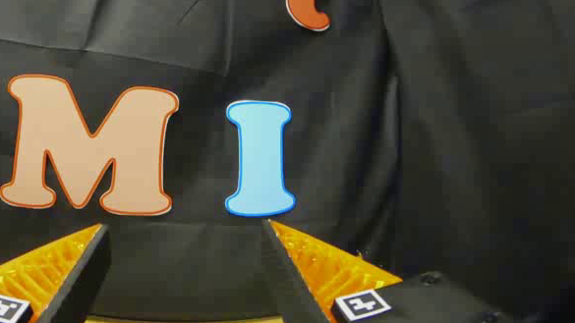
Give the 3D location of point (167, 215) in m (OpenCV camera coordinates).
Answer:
(-0.242, 0.138, 0.633)

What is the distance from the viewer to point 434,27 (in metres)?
1.015

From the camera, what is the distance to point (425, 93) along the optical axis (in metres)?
1.026

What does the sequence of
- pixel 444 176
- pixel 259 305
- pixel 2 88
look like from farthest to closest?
pixel 444 176, pixel 259 305, pixel 2 88

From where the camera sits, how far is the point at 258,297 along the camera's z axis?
71.1 cm

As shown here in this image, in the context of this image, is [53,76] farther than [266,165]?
No

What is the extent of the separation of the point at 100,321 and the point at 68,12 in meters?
0.831

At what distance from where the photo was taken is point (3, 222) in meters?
0.438

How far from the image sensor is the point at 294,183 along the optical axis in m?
0.800

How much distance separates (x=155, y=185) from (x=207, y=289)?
0.987 feet

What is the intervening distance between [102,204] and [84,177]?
0.246 ft

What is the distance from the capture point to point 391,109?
41.26 inches

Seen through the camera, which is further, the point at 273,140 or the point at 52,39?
the point at 273,140

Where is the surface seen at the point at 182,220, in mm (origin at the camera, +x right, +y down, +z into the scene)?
(-214, 150, 648)

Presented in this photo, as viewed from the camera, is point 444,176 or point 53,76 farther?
point 444,176

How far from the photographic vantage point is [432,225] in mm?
912

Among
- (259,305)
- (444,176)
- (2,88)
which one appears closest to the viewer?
(2,88)

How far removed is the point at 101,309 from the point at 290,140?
0.649 meters

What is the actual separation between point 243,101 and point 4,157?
1.843 feet

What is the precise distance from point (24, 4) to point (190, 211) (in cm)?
67.4

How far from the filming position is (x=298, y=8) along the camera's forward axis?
2.931ft

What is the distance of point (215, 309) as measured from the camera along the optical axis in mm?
671

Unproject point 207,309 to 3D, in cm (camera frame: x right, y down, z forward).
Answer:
(-14.7, 40.5, 66.3)
